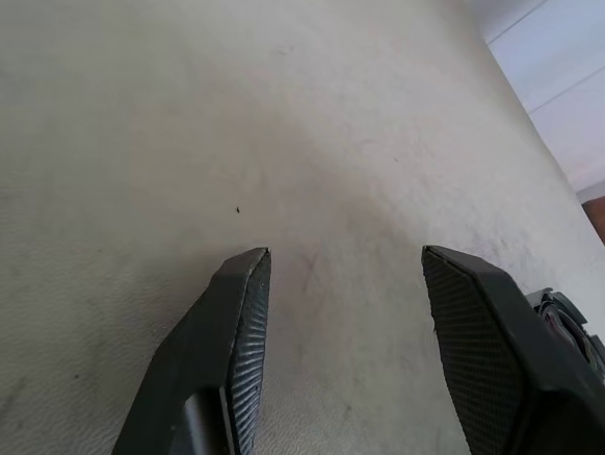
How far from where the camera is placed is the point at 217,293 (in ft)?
0.28

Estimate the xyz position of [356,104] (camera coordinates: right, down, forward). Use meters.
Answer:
(0.026, -0.060, 0.198)

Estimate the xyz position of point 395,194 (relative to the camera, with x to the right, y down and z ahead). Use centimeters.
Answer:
(4.1, -1.5, 18.0)

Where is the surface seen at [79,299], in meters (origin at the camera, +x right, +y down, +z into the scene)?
(-0.041, 0.013, 0.075)

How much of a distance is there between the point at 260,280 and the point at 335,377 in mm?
33

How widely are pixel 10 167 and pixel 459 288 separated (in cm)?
9.2

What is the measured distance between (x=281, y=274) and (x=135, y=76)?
0.07 m

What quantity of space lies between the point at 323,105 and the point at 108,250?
4.68 inches

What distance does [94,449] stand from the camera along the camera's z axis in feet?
0.22

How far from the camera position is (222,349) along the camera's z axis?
0.228 feet

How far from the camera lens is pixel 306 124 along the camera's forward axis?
15.8 cm

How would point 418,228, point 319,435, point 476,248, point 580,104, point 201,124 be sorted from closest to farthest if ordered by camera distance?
point 319,435
point 201,124
point 418,228
point 476,248
point 580,104

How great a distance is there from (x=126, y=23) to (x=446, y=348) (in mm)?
128

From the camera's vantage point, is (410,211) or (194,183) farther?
(410,211)

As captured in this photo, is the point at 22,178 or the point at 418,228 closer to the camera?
the point at 22,178

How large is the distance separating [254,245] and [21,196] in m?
0.05

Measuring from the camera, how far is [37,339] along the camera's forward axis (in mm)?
68

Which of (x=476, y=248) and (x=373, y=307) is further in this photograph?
(x=476, y=248)

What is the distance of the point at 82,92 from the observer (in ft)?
0.32

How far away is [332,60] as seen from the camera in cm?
20.6

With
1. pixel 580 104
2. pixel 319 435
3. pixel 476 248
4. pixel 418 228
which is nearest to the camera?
pixel 319 435

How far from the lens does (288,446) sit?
0.09 metres

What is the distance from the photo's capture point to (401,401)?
0.394 ft
